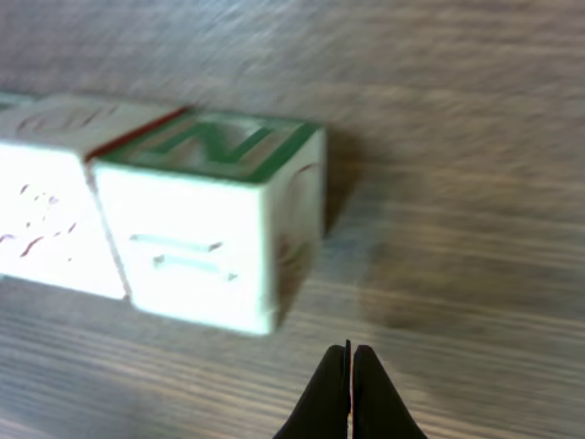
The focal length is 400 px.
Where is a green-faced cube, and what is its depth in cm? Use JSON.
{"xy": [210, 187], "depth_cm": 5.7}
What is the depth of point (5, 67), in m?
0.088
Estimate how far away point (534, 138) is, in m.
0.071
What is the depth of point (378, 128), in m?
0.076
